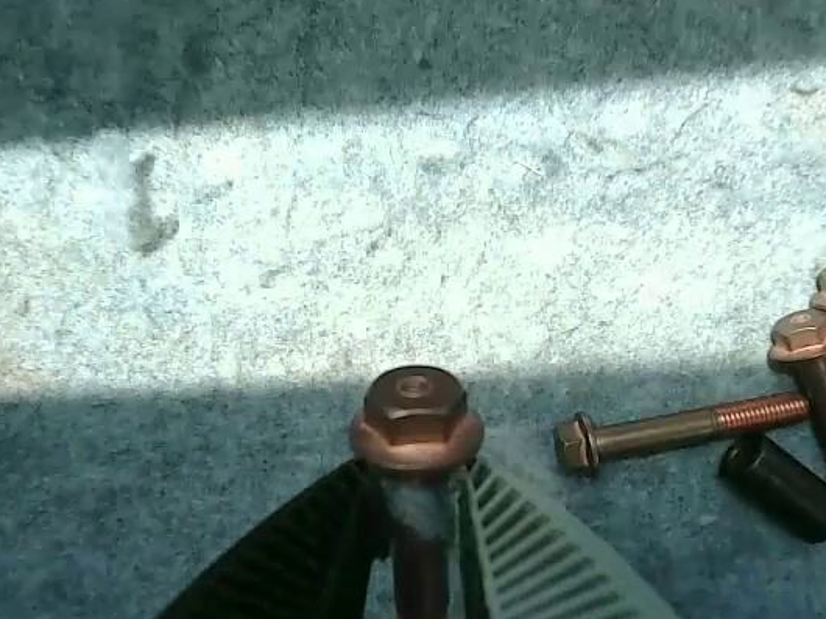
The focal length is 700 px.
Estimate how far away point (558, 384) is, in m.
0.209
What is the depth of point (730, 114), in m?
0.192
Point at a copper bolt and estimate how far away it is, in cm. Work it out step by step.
Location: (585, 445)
Endpoints: (557, 447), (789, 424)
Span in the image = √((789 − 557)² + (447 − 424)²) = 233 px
Physical span ≈ 6.8 cm
Distance from the camera = focal length × physical span ÷ span in the image = 700 × 6.8 ÷ 233 = 20.4 cm
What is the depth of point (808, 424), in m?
0.209
